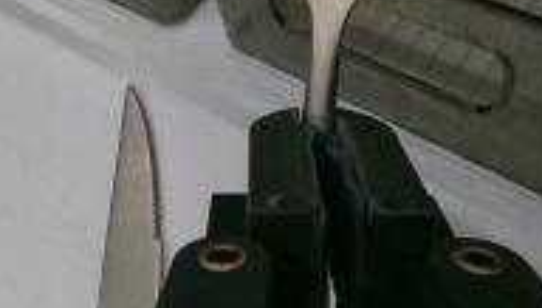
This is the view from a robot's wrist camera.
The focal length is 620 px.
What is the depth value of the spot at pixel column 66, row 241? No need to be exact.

0.22m.

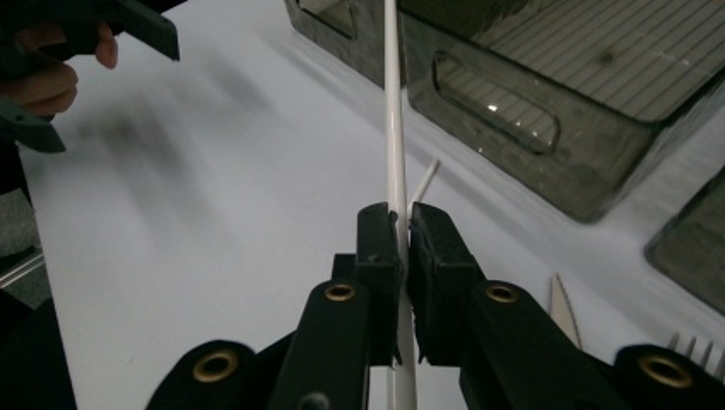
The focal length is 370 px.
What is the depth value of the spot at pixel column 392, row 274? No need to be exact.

0.07m.

